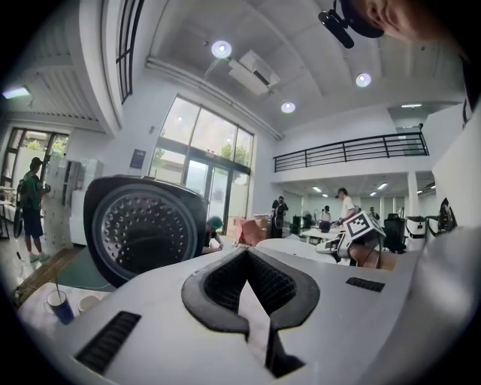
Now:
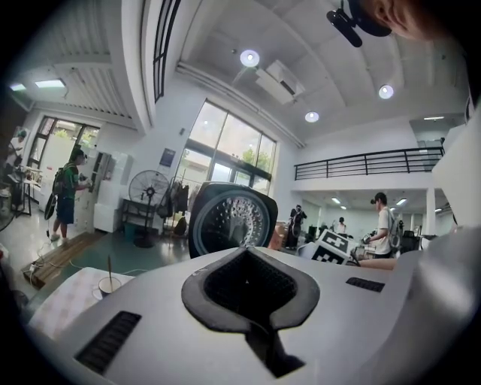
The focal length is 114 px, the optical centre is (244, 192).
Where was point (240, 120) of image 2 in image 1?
[214, 114]
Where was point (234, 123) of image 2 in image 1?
[211, 118]
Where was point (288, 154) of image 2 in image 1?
[267, 146]
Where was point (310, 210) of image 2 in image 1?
[292, 201]
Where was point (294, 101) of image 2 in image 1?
[269, 93]
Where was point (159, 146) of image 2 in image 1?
[129, 147]
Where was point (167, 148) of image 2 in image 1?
[137, 149]
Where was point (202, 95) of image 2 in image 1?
[173, 91]
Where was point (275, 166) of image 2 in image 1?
[253, 159]
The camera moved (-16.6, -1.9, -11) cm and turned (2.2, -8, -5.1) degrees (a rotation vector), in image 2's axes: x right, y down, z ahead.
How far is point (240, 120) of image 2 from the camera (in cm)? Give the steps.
Same point in image 1: (214, 114)
Lens distortion: too large to triangulate
Estimated depth ≈ 411.2 cm
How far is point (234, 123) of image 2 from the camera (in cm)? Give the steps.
Same point in image 1: (211, 118)
Lens distortion: too large to triangulate
Estimated depth ≈ 398.4 cm
